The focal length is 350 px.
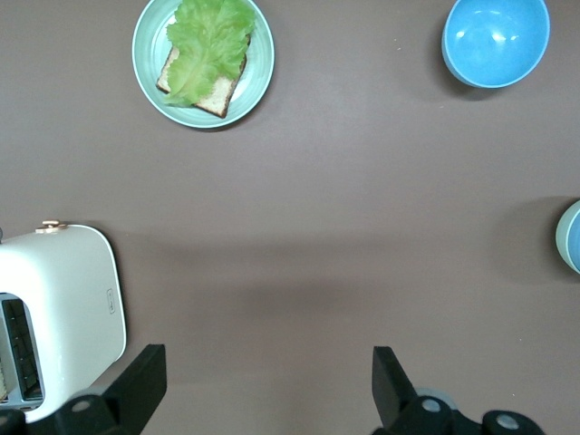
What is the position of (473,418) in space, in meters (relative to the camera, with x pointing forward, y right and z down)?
(0.587, 0.305, 0.332)

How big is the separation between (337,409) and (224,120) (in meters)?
0.504

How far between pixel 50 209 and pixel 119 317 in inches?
7.99

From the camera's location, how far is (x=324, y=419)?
0.595m

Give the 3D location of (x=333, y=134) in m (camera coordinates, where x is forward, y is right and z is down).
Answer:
(0.524, 0.060, -0.130)

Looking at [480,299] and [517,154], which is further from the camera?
[480,299]

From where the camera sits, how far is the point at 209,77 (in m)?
0.488

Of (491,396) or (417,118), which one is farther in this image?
(491,396)

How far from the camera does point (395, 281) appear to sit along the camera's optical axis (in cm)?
55.6

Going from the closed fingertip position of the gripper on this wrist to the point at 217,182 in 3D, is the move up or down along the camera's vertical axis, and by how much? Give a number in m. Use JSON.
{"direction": "up", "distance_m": 0.122}

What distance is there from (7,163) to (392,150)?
593 millimetres

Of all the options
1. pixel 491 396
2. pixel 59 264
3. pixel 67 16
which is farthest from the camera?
pixel 491 396

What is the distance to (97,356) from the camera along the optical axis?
0.482 m

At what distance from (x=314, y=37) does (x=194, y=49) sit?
0.172 meters

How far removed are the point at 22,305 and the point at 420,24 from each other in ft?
2.142

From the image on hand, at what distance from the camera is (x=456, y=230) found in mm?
542

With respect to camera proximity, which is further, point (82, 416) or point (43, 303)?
point (43, 303)

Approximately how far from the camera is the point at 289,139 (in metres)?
0.526

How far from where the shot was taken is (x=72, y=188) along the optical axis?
0.544 metres

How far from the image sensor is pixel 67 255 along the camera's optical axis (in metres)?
0.455

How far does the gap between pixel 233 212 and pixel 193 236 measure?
7.5cm

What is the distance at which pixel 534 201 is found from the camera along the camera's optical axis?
53.4 centimetres

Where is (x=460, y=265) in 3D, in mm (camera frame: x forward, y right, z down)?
(550, 264, 69)

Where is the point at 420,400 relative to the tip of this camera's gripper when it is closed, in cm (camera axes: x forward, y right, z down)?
(-5.6, 5.0, -0.7)

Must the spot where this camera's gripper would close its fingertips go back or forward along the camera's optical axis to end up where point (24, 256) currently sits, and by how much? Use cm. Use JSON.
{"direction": "forward", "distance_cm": 24.0}

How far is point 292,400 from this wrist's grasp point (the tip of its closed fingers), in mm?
489

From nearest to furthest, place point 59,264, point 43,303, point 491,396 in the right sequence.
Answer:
point 43,303 → point 59,264 → point 491,396
